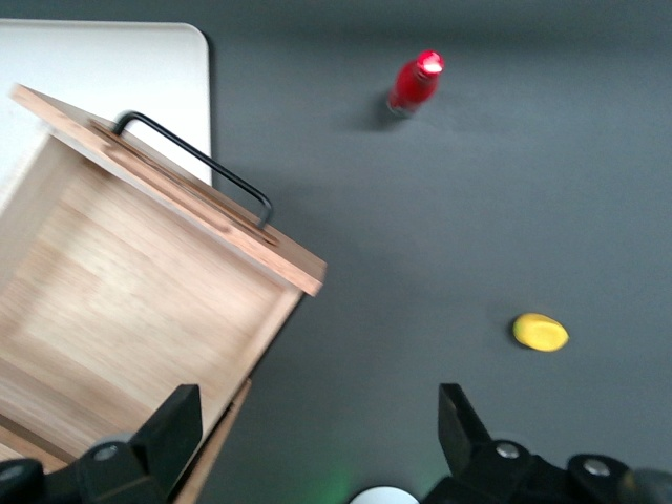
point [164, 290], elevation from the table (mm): 208
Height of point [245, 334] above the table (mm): 212
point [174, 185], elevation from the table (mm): 281
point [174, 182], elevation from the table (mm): 278
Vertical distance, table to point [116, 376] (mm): 214
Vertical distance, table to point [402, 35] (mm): 0
